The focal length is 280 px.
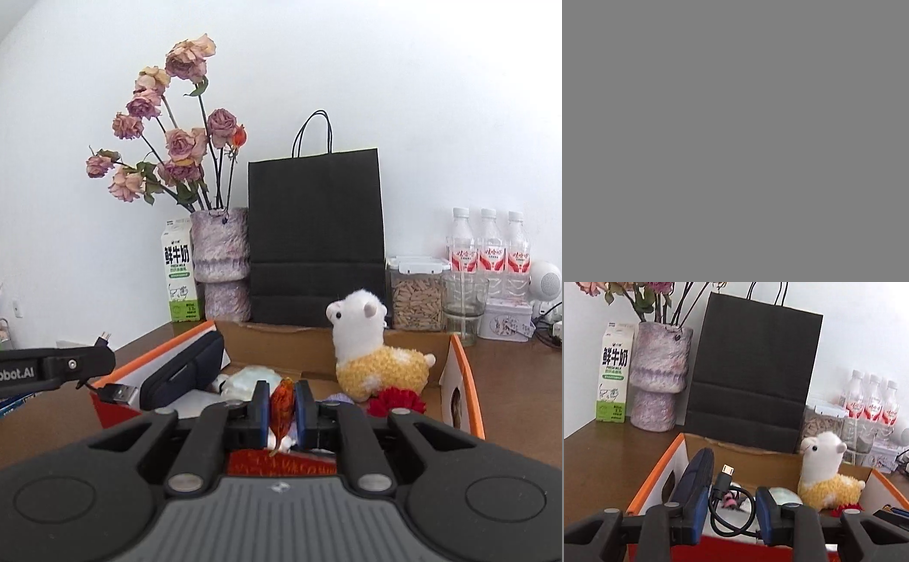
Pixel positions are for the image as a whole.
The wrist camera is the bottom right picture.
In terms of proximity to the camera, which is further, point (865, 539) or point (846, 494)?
point (846, 494)

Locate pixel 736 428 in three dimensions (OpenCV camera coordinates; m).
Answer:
(-0.001, 0.016, 0.609)

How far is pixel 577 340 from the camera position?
64.9 centimetres

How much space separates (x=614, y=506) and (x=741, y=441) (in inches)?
13.58

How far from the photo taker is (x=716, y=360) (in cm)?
57.6

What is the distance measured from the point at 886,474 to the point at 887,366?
12.05 inches

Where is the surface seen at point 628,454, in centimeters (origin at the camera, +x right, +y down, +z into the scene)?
(-19.7, 5.9, 47.6)

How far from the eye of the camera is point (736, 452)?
428 millimetres

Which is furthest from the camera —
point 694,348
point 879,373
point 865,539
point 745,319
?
point 879,373

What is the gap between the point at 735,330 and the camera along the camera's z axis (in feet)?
1.859

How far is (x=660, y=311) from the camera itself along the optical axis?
533mm

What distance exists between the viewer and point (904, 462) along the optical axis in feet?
2.293

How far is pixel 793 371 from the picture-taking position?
22.97 inches

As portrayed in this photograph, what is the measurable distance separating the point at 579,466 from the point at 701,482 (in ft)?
0.785

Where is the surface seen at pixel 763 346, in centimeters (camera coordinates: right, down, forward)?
(5.8, -16.2, 57.4)

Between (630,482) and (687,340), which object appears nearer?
(630,482)

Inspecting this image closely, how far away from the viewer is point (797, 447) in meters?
0.642

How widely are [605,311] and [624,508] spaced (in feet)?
1.806

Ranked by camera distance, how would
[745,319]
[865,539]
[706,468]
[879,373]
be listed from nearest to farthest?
[865,539] → [706,468] → [745,319] → [879,373]

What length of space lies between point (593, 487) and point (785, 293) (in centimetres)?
60.8

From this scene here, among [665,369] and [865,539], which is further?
[665,369]

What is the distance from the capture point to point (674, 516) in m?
0.097

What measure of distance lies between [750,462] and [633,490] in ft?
0.605
